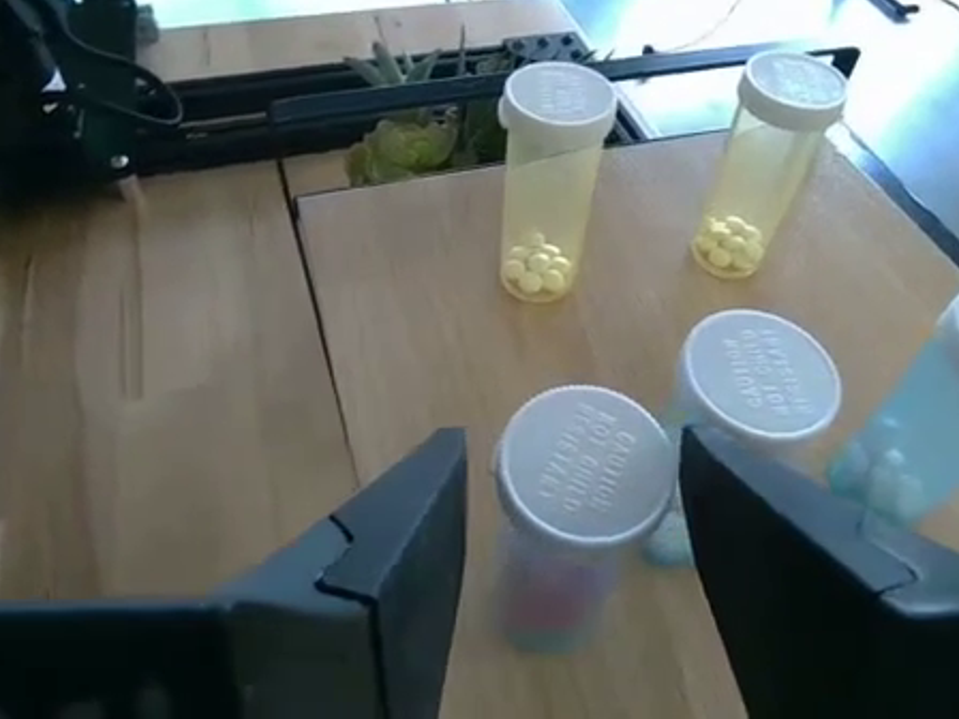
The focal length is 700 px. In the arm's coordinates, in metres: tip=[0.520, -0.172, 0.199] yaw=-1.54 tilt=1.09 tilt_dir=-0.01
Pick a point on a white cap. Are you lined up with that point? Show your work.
White cap: pixel (574, 510)
Spot straight below the gripper: (586, 451)
Gap right in the image ~ -0.003 m
Gap up in the image ~ -0.013 m
Image right, in the arm's axes = (cos(yaw), sin(yaw)) = (cos(-1.54), sin(-1.54)) = (0.031, -1.000)
Image up, in the arm's axes = (-sin(yaw), cos(yaw)) = (1.000, 0.031)
Move = gap right * image right + gap up * image up = -0.003 * (0.031, -1.000) + (-0.013) * (1.000, 0.031) = (-0.013, 0.003) m
Target = tip + move = (0.520, -0.172) + (-0.013, 0.003) = (0.507, -0.169) m
Length of the move = sqrt((-0.013)**2 + 0.003**2) = 0.013 m
Lined up (within 0.02 m)? 0.013 < 0.02, so yes
